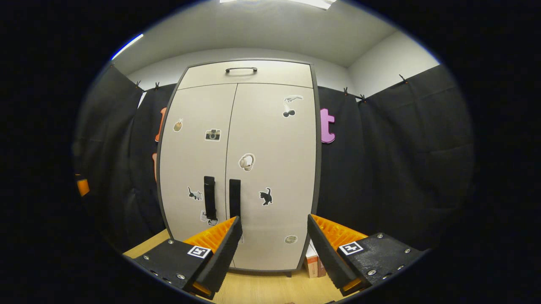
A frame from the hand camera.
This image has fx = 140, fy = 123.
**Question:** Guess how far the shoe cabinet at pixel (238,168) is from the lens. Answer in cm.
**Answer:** ~38.8cm

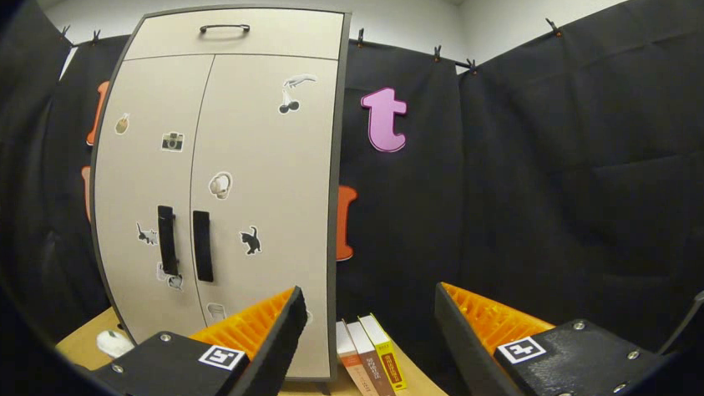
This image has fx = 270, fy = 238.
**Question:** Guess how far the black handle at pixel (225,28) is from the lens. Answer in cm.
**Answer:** ~43.9cm

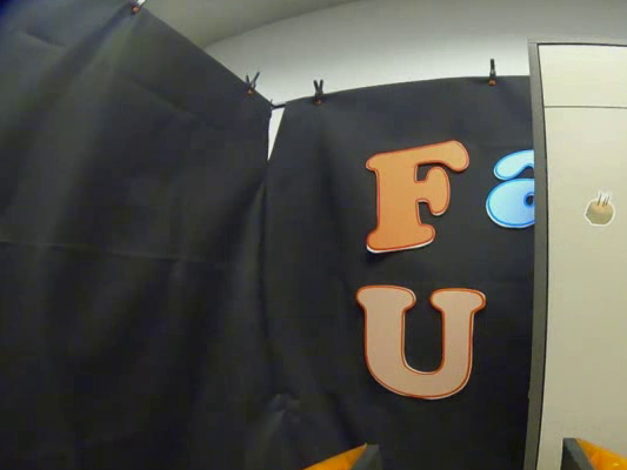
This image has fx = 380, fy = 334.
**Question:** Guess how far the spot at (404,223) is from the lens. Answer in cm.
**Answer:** ~105.5cm

